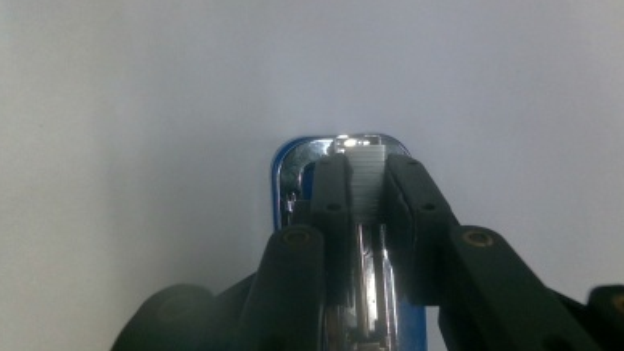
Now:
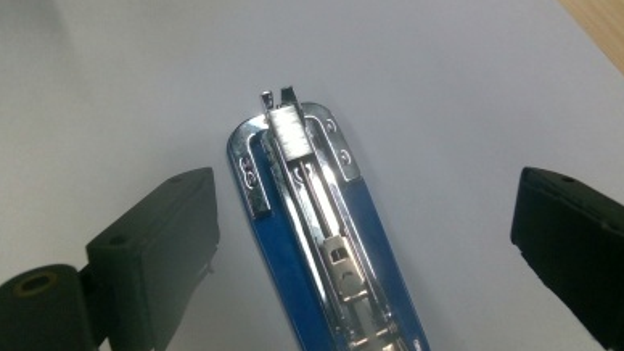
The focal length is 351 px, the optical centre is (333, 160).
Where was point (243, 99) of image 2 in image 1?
[309, 95]
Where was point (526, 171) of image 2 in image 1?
on the gripper
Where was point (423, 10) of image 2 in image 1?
[566, 28]
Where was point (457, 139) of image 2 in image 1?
[549, 216]
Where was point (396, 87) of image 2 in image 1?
[497, 128]
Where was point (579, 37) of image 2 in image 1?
out of view
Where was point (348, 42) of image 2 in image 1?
[456, 50]
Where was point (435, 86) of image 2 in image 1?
[545, 139]
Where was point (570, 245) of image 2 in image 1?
on the gripper
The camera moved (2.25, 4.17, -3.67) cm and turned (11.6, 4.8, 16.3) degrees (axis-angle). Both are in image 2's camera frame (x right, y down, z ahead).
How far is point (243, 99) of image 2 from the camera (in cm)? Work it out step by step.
Same point in image 1: (309, 95)
Lens distortion: small
Without the rotation = (309, 95) rotated by (-11.6, -4.8, -16.3) degrees = (273, 179)
Parallax in y = 179 - 99 = 80 px
Pixels from centre = 179 - 160 = 19 px
Depth = (focal length * move down - pixels from centre * move ahead) / parallax = (351 * 4.17 - 19 * (-3.67)) / 80 = (1463.67 - (-69.73)) / 80 = 1533.4 / 80 = 19.2 cm
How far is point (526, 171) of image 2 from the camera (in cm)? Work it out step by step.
Same point in image 1: it moves with the camera, so can't triangulate
Depth by eye ~ 9.0 cm
